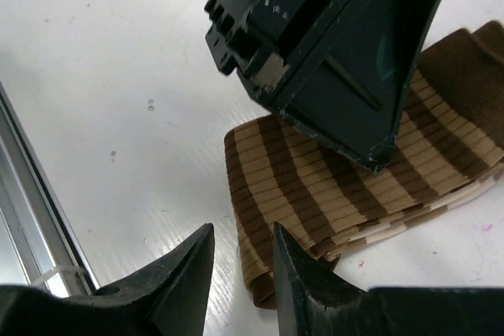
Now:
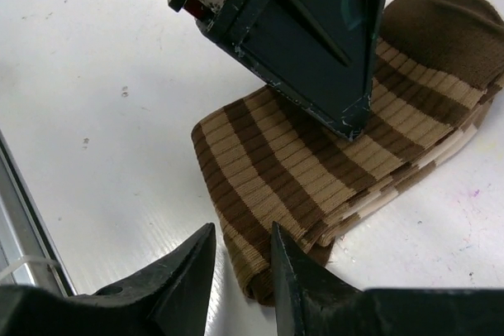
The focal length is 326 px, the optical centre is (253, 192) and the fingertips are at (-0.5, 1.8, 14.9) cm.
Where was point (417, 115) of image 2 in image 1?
[439, 160]
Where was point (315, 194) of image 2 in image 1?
[328, 212]
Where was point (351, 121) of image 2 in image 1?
[377, 157]
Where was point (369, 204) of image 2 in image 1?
[378, 233]
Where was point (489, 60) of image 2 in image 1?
out of view
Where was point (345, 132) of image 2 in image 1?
[371, 166]
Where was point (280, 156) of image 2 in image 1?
[301, 172]
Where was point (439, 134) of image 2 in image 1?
[455, 183]
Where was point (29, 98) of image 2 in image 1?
[54, 105]
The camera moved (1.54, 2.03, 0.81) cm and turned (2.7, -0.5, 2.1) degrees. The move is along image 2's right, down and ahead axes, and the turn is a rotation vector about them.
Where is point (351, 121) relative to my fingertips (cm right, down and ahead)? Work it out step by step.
Match in image 1: (377, 157)
Lens distortion: small
Corrected for the turn = (377, 157) rotated by (-2.7, 0.5, -2.1) degrees = (379, 168)
Disparity in y = 168 − 121 = 47 px
Pixels from centre = 168 − 192 = -24 px
Depth = (focal length × move down − pixels from centre × move ahead) / disparity = (326 × 2.03 − (-24) × 0.81) / 47 = (661.78 − (-19.44)) / 47 = 681.22 / 47 = 14.5 cm
Right of the camera = (x − centre x) × depth / focal length = (351 − 253) × 14.5 / 326 = 4.4 cm
Down from the camera = (y − centre y) × depth / focal length = (121 − 192) × 14.5 / 326 = -3.2 cm
Offset = (right, down, depth) − fingertips = (4.4, -3.2, 14.5) − (-0.5, 1.8, 14.9) = (4.9, -5.0, -0.4) cm
Is that point where the fingertips would close? no
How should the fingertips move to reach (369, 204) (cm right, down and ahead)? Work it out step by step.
Match in image 1: (378, 233)
Lens distortion: small
Corrected for the turn = (378, 233) rotated by (-2.7, 0.5, -2.1) degrees = (384, 244)
Disparity in y = 244 − 204 = 40 px
Pixels from centre = 244 − 192 = 52 px
Depth = (focal length × move down − pixels from centre × move ahead) / disparity = (326 × 2.03 − 52 × 0.81) / 40 = (661.78 − 42.12) / 40 = 619.66 / 40 = 15.5 cm
Right of the camera = (x − centre x) × depth / focal length = (369 − 253) × 15.5 / 326 = 5.5 cm
Down from the camera = (y − centre y) × depth / focal length = (204 − 192) × 15.5 / 326 = 0.6 cm
Offset = (right, down, depth) − fingertips = (5.5, 0.6, 15.5) − (-0.5, 1.8, 14.9) = (6.0, -1.2, 0.6) cm
Is that point where the fingertips would close? no
